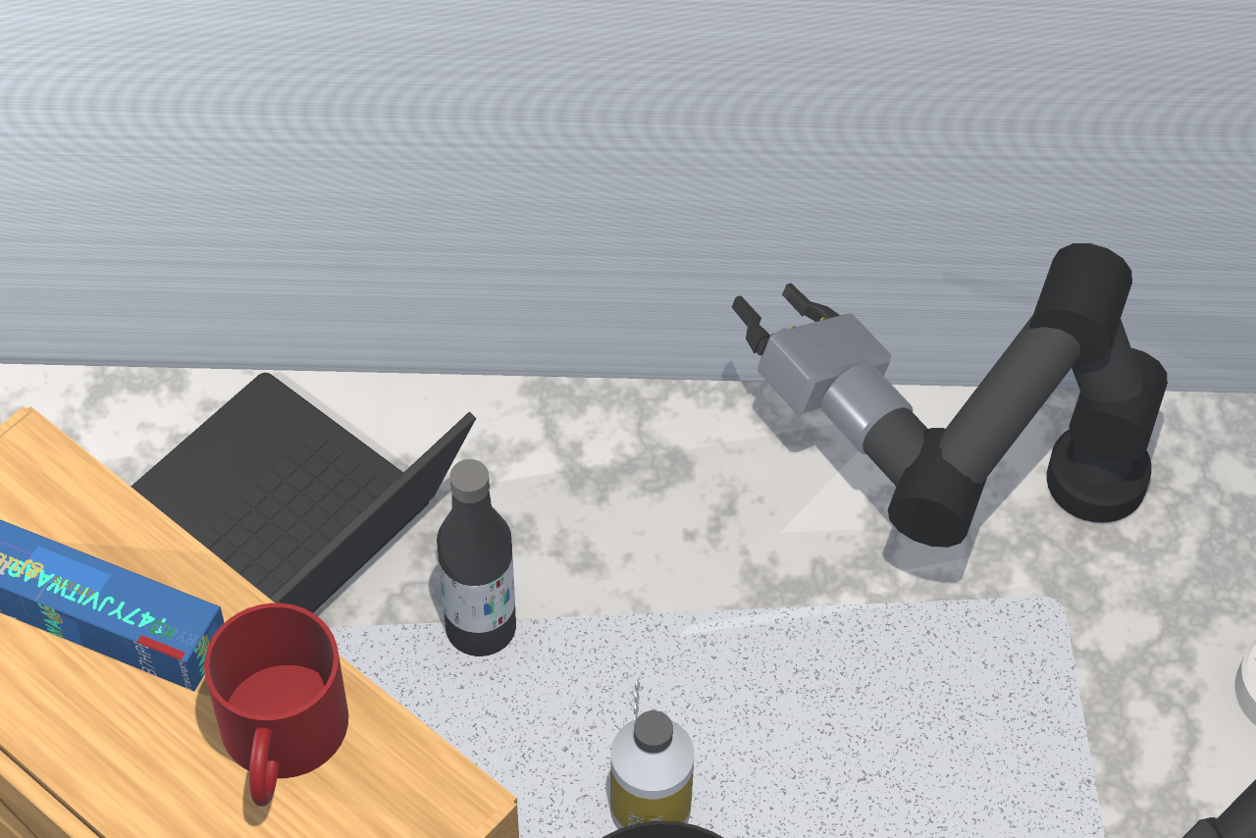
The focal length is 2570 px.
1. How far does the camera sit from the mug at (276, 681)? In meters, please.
around 1.63 meters
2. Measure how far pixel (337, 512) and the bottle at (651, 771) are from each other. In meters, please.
around 0.41 meters
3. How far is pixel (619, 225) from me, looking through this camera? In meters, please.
around 2.28 meters
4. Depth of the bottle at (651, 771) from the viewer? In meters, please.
around 1.97 meters
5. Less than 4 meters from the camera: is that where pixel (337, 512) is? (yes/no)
yes
